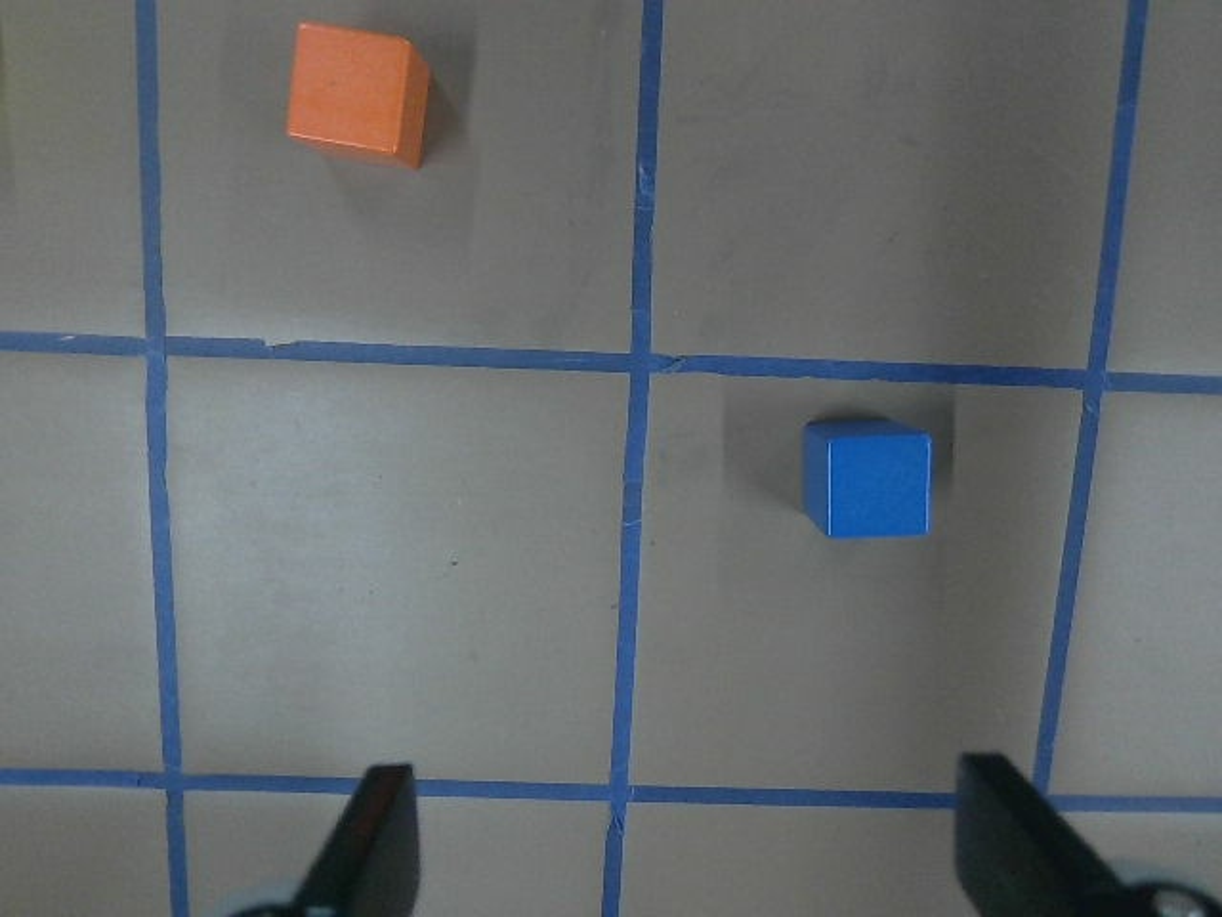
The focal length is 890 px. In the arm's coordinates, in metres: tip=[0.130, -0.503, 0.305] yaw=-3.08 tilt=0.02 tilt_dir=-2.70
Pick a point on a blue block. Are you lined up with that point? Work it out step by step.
Blue block: at (863, 467)
Spot straight below the gripper: (627, 509)
Gap right in the picture ~ 0.108 m
Gap up in the picture ~ 0.025 m
Picture right, in the arm's axes = (cos(yaw), sin(yaw)) = (cos(-3.08), sin(-3.08)) = (-0.998, -0.062)
Picture up, in the arm's axes = (-sin(yaw), cos(yaw)) = (0.062, -0.998)
Move = gap right * picture right + gap up * picture up = 0.108 * (-0.998, -0.062) + 0.025 * (0.062, -0.998) = (-0.106, -0.032) m
New position = tip + move = (0.130, -0.503) + (-0.106, -0.032) = (0.024, -0.535) m
Distance to move = sqrt((-0.106)**2 + (-0.032)**2) = 0.111 m
Lined up (within 0.02 m)? 0.111 >= 0.02, so no
